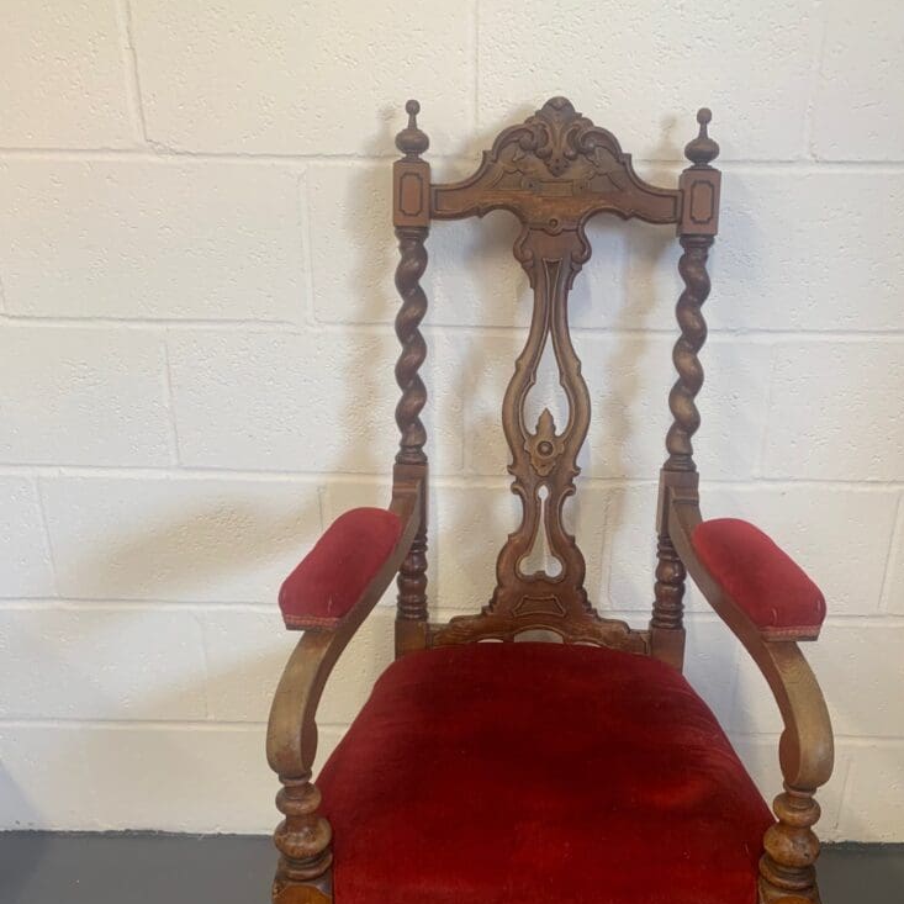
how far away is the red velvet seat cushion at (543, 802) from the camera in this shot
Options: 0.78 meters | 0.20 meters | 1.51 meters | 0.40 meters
1.51 meters

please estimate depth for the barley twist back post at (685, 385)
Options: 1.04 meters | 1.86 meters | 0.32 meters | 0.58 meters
1.86 meters

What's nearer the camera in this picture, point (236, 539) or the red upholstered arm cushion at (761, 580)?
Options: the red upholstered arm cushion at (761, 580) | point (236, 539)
the red upholstered arm cushion at (761, 580)

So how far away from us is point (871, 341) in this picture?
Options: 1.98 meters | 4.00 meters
1.98 meters

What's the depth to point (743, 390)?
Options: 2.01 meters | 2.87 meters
2.01 meters

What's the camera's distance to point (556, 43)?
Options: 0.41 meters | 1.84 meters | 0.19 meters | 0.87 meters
1.84 meters

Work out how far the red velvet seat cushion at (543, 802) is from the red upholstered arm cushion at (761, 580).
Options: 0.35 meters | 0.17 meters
0.35 meters

